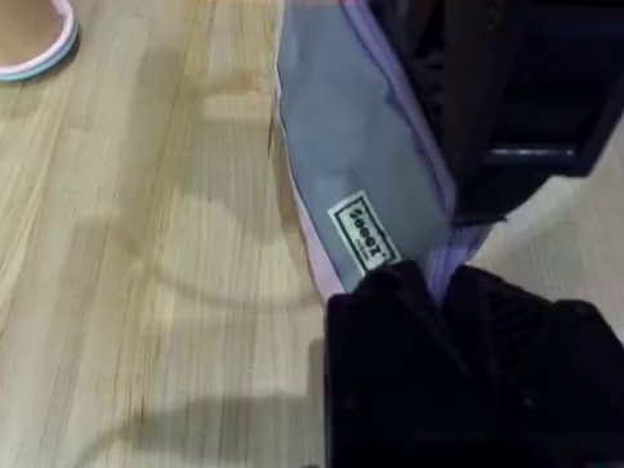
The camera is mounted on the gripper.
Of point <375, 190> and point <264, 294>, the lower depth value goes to point <375, 190>.
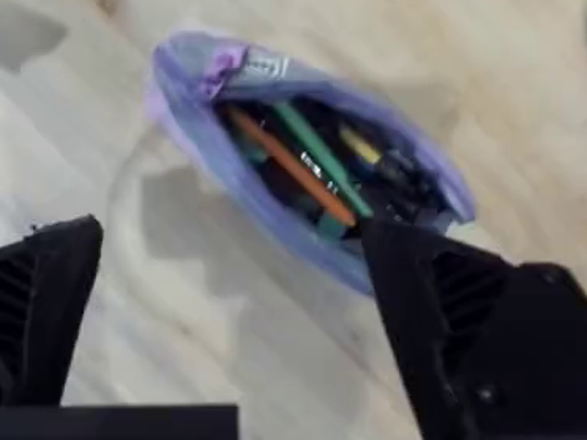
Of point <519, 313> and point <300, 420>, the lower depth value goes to point <519, 313>.
